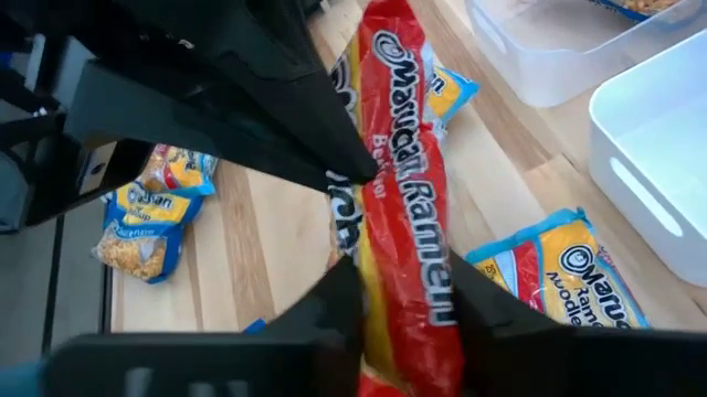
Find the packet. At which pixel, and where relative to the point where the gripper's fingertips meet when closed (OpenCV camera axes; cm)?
[414, 259], offset (0.2, -0.5, -2.7)

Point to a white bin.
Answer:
[663,156]

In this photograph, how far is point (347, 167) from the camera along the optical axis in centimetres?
10.7

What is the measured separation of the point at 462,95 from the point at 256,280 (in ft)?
0.909

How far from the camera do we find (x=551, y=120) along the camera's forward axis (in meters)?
0.319

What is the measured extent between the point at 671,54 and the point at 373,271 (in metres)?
0.268

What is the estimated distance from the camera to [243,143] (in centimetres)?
11.1

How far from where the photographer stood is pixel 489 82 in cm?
35.7

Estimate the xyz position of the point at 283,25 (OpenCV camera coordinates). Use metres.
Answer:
(-0.024, -0.053, 0.108)

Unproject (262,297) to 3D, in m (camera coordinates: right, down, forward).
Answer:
(-0.101, 0.099, 0.366)

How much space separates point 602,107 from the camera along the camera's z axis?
244mm

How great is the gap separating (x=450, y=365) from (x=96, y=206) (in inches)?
25.69

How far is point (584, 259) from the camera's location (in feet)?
0.768

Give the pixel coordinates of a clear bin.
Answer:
(552,55)

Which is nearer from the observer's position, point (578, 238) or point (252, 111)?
point (252, 111)

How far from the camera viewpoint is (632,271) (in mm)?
252

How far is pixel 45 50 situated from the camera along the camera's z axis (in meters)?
0.101

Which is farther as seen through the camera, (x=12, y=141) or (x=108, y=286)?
(x=108, y=286)

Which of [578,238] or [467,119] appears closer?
[578,238]

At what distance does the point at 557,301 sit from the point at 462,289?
19.1 centimetres
